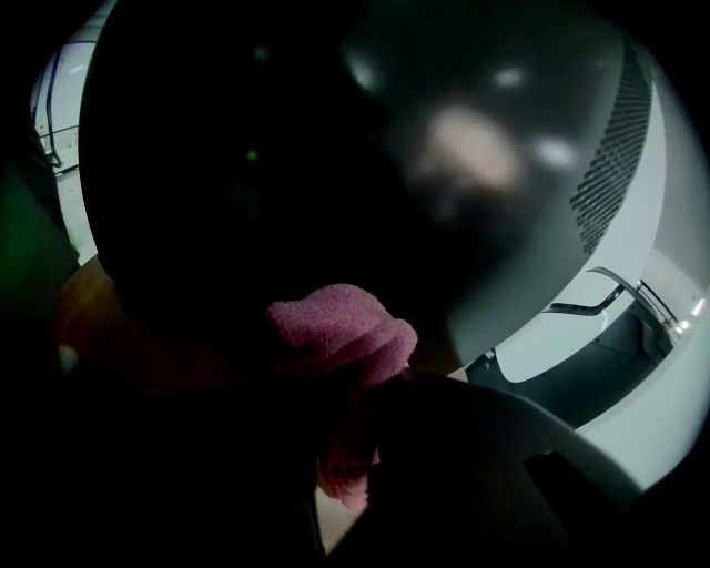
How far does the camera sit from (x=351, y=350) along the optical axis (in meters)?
0.095

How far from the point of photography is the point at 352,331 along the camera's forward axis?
0.094m

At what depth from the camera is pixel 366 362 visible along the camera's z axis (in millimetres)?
96

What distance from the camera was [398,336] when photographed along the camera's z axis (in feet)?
0.326

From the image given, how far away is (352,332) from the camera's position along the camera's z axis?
94 mm
